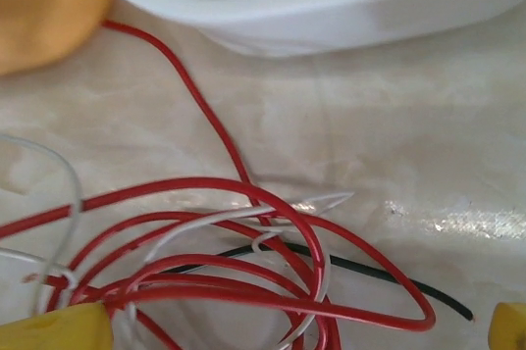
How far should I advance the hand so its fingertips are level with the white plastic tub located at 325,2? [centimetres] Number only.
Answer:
2.4
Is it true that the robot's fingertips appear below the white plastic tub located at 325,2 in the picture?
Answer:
yes
